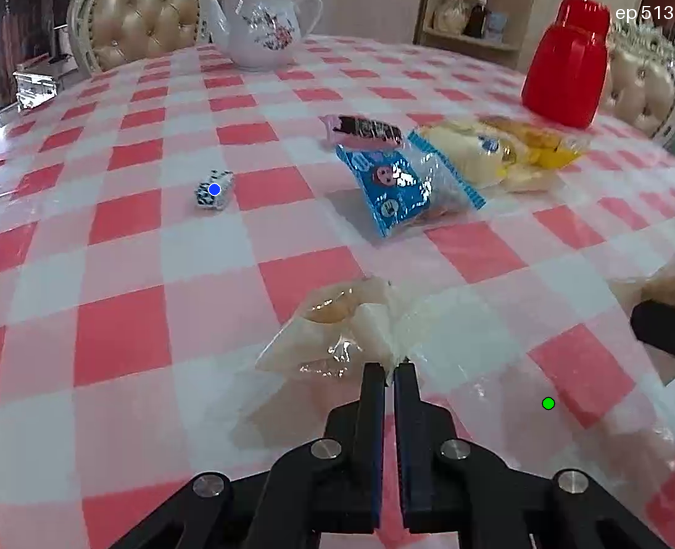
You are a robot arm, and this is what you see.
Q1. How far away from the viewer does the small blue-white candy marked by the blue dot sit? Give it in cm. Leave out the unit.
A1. 24.8

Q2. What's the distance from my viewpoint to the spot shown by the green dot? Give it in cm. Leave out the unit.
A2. 15.7

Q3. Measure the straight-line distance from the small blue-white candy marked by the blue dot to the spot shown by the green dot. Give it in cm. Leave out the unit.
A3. 24.0

